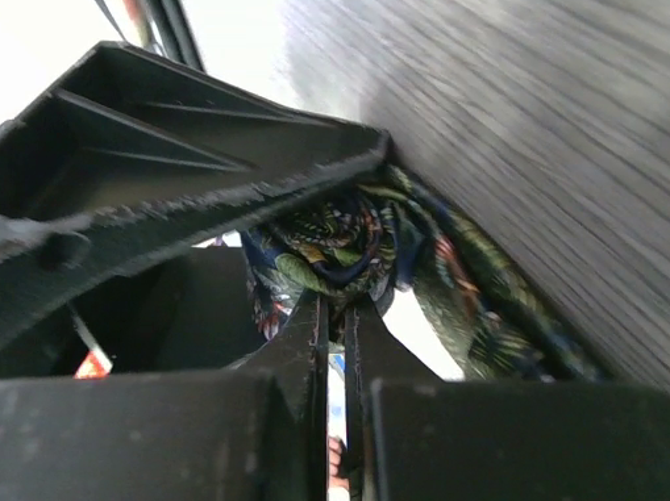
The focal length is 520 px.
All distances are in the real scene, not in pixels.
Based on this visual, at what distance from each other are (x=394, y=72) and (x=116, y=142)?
2.79 inches

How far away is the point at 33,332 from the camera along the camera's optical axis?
5.22 inches

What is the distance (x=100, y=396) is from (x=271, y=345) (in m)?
0.065

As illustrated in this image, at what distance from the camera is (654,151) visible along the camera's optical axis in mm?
66

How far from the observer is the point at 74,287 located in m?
0.109

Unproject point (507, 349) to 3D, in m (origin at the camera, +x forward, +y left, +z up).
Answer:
(0.111, -0.038, -0.021)

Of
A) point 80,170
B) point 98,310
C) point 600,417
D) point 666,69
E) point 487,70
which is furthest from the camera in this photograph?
point 98,310

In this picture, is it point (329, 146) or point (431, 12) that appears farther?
point (329, 146)

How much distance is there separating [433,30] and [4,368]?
12.3 centimetres

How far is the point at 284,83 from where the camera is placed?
19.7cm

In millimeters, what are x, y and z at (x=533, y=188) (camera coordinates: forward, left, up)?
(93, -37, 11)

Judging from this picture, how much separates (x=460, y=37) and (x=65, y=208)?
9.4 cm

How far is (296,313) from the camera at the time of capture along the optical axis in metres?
0.119

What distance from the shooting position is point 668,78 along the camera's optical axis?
0.060 metres

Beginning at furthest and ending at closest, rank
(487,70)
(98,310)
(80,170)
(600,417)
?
(98,310) > (80,170) > (487,70) > (600,417)

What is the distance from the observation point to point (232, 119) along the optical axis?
5.53 inches

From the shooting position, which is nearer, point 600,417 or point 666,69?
point 600,417

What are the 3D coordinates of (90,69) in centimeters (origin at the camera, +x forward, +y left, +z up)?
(13.2, 6.3, 4.7)

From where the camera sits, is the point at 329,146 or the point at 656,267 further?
the point at 329,146

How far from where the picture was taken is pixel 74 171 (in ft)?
0.421

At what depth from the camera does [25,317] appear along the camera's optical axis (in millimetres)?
104

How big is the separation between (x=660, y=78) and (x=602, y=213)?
25 millimetres
